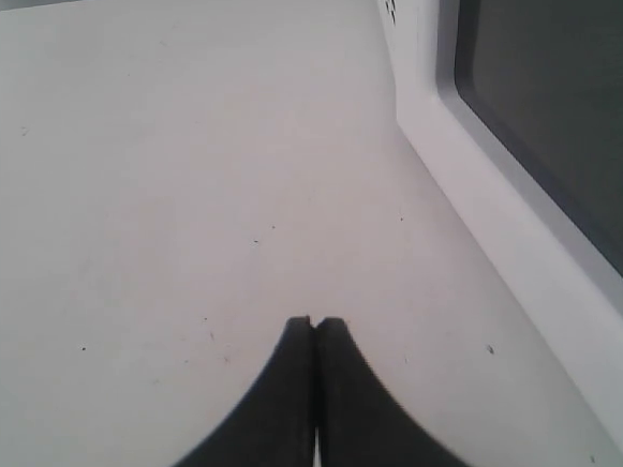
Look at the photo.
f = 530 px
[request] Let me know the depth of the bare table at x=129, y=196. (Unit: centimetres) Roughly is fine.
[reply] Around 37 centimetres.
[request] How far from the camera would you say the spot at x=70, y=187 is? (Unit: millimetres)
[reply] Its depth is about 386 millimetres.
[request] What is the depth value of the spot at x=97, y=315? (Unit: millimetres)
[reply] About 296 millimetres from the camera.
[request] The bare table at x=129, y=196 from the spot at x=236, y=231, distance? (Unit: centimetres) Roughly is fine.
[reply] Roughly 9 centimetres.
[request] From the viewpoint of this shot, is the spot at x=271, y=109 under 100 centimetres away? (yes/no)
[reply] yes
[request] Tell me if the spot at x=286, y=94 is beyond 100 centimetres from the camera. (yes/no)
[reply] no
